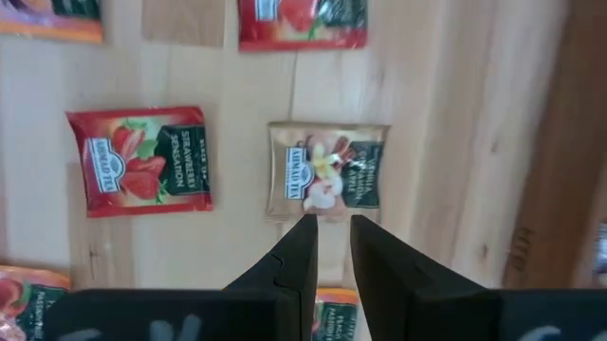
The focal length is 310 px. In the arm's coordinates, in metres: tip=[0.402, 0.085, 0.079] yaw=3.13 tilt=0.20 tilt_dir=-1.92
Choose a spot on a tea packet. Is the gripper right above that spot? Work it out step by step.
Tea packet: at (327, 155)
Where the gripper would land: (311, 178)
Offset right in the picture ≈ 0.011 m
Offset up in the picture ≈ 0.014 m
Picture right, in the arm's axes = (cos(yaw), sin(yaw)) = (cos(3.13), sin(3.13)) = (-1.000, 0.012)
Picture up, in the arm's axes = (-sin(yaw), cos(yaw)) = (-0.012, -1.000)
Move = offset right × picture right + offset up × picture up = 0.011 × (-1.000, 0.012) + 0.014 × (-0.012, -1.000) = (-0.011, -0.014) m
Goal = tip + move = (0.402, 0.085) + (-0.011, -0.014) = (0.391, 0.071) m
Length of the move = √((-0.011)² + (-0.014)²) = 0.018 m
Lined up (within 0.02 m)? 0.018 < 0.02, so yes
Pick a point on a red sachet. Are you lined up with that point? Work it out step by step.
Red sachet: at (142, 146)
Where the gripper would land: (311, 178)
Offset right in the picture ≈ -0.101 m
Offset up in the picture ≈ 0.022 m
Picture right, in the arm's axes = (cos(yaw), sin(yaw)) = (cos(3.13), sin(3.13)) = (-1.000, 0.012)
Picture up, in the arm's axes = (-sin(yaw), cos(yaw)) = (-0.012, -1.000)
Move = offset right × picture right + offset up × picture up = -0.101 × (-1.000, 0.012) + 0.022 × (-0.012, -1.000) = (0.101, -0.023) m
Goal = tip + move = (0.402, 0.085) + (0.101, -0.023) = (0.503, 0.062) m
Length of the move = √(0.101² + (-0.023)²) = 0.104 m
Lined up (within 0.02 m)? 0.104 ≥ 0.02, so no
